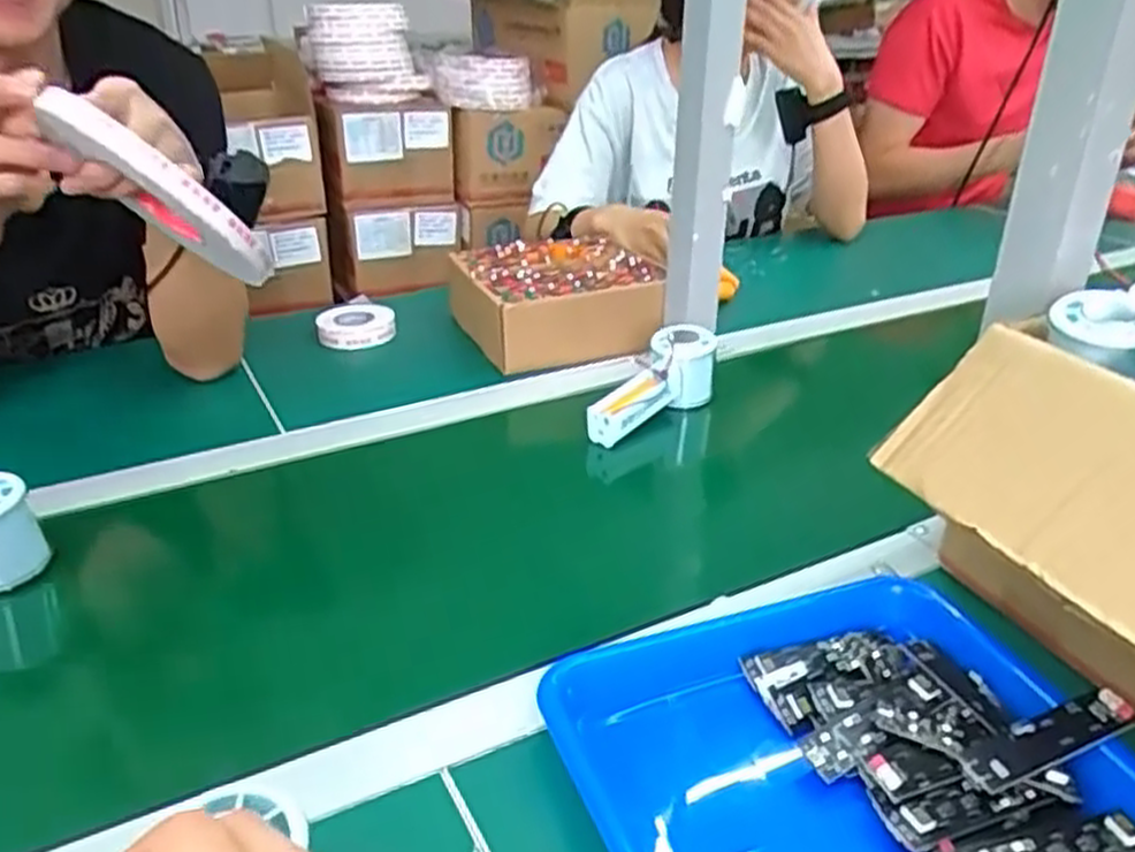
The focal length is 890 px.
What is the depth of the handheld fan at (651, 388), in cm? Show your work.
Endpoints: (712, 332), (606, 449)
True size ≈ 13.9 cm
Size in the image = sqrt((712 - 606)^2 + (449 - 332)^2) = 158 px
Depth = focal length * true size / size in the image = 890 * 13.9 / 158 = 78.3 cm
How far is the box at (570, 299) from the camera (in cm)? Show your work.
Endpoints: (451, 314), (665, 279)
True size ≈ 22.5 cm
Size in the image = sqrt((665 - 451)^2 + (314 - 279)^2) = 217 px
Depth = focal length * true size / size in the image = 890 * 22.5 / 217 = 92.3 cm
